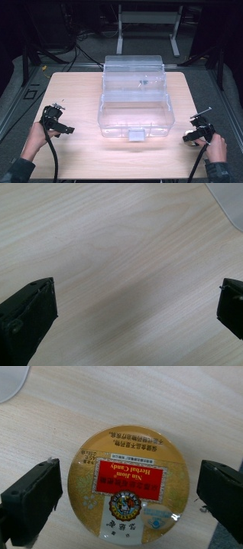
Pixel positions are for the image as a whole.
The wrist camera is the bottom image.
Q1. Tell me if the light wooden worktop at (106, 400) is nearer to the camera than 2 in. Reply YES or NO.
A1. NO

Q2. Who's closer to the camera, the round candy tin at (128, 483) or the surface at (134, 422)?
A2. The round candy tin at (128, 483)

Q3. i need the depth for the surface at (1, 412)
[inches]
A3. 4.6 in

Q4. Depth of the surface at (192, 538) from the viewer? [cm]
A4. 12.1 cm

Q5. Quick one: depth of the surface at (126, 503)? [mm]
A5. 97 mm

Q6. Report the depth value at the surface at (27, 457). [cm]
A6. 11.7 cm

